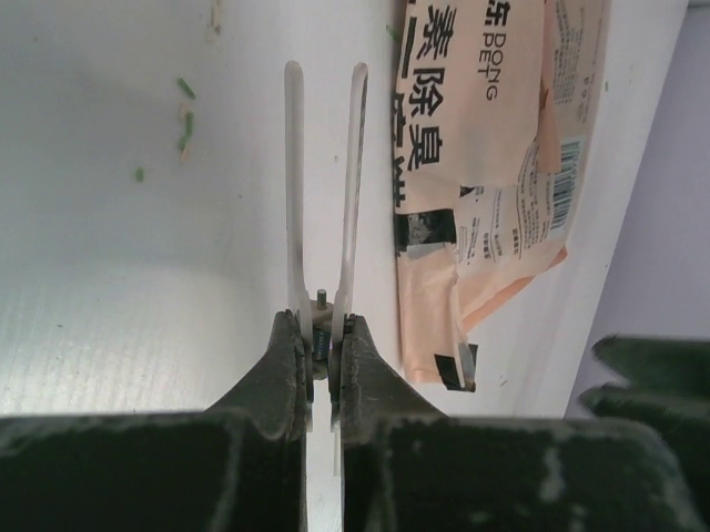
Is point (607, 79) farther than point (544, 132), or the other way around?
point (607, 79)

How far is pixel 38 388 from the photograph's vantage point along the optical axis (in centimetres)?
13.2

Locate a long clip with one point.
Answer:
(291,188)

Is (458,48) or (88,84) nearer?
(88,84)

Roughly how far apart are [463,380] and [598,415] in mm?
90

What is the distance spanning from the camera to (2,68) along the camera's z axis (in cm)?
10.9

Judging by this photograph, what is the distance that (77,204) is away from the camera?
0.424 ft

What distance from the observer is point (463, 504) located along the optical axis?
3.1 centimetres

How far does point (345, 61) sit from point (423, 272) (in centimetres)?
11.6

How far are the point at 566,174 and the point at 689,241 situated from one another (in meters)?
0.520

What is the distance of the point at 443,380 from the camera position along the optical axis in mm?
288

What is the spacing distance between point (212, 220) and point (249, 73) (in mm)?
52

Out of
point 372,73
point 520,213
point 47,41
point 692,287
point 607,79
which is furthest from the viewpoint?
point 692,287

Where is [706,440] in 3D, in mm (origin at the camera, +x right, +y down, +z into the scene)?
(132, 66, 183)

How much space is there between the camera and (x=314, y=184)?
7.95 inches

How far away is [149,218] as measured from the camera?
0.147 meters

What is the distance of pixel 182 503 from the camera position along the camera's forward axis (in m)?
0.030

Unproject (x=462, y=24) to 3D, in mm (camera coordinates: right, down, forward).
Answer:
(50, -114, 228)
